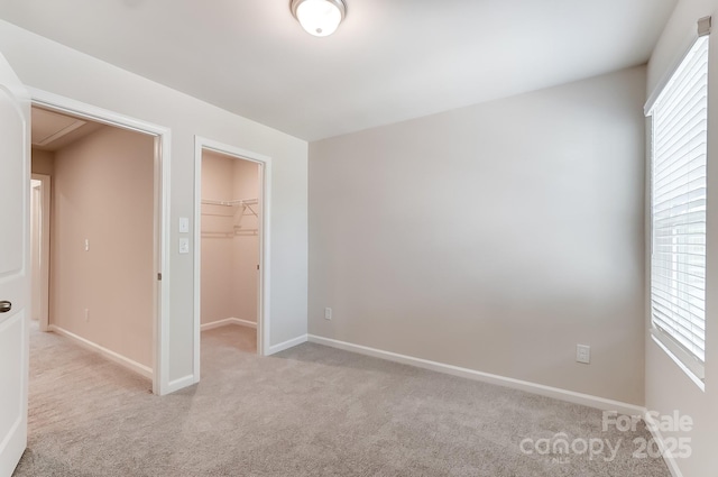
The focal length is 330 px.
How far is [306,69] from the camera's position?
229 cm

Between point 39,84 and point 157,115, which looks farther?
point 157,115

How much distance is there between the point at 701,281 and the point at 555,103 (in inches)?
63.6

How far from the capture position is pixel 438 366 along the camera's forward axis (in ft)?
10.0

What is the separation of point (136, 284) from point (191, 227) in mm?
887

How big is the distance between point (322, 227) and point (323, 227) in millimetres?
17

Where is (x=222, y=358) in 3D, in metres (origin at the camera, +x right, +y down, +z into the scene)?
(-1.36, 1.19, 3.33)

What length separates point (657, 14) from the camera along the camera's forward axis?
1733 millimetres

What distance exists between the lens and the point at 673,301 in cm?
175

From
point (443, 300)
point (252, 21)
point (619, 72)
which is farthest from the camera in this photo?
point (443, 300)

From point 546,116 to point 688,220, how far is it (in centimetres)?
131

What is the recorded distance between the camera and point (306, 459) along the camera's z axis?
1.81 metres

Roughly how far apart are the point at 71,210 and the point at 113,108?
2.44 metres

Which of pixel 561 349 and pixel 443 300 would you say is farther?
pixel 443 300

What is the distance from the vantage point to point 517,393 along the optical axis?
2607mm

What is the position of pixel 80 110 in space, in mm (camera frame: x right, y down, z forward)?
(-1766, -810, 2119)

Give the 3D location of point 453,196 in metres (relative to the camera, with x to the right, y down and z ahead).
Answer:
(0.85, -0.37, 2.98)

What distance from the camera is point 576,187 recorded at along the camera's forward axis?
2.44m

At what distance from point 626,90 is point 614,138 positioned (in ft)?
1.07

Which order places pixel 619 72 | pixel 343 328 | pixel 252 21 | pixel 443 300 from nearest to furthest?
pixel 252 21, pixel 619 72, pixel 443 300, pixel 343 328

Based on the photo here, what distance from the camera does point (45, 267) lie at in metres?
4.20

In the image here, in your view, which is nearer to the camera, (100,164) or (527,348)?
(527,348)

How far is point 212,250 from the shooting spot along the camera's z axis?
460 centimetres
